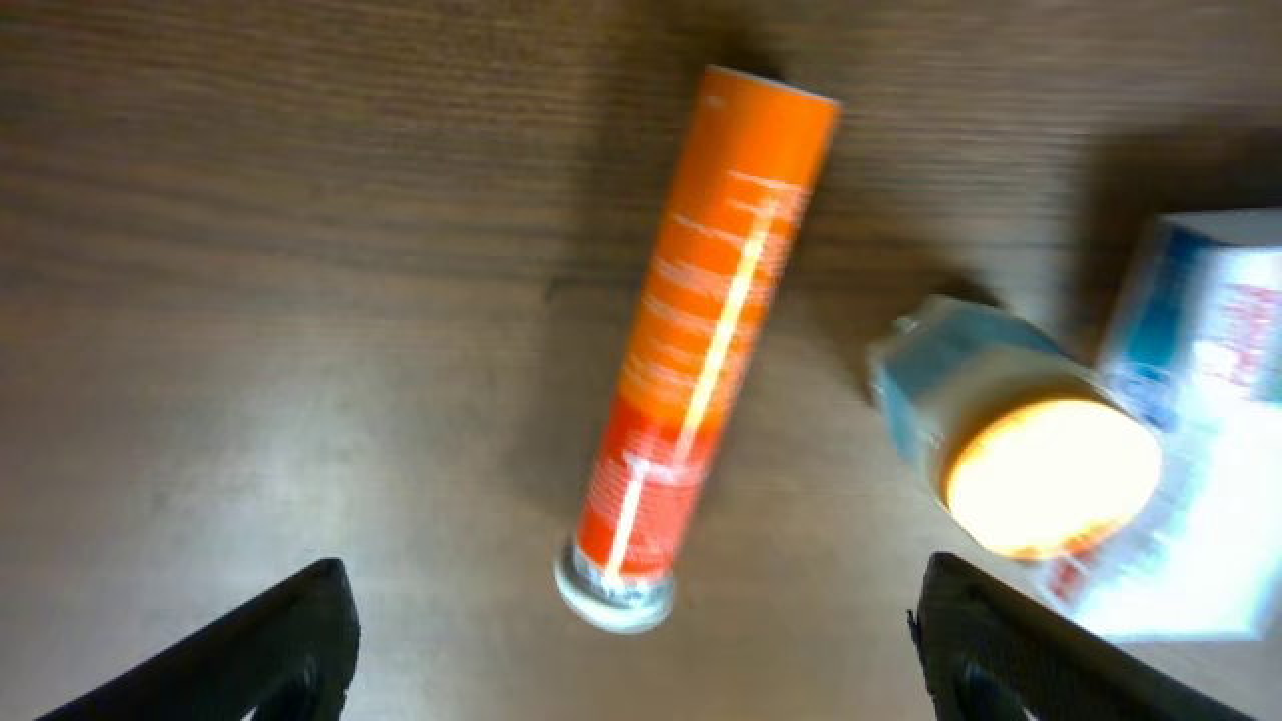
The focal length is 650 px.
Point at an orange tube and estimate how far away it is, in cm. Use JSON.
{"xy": [764, 123], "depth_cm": 11.9}
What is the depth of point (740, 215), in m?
0.13
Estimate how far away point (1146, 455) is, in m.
0.13
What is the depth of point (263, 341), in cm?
17.0
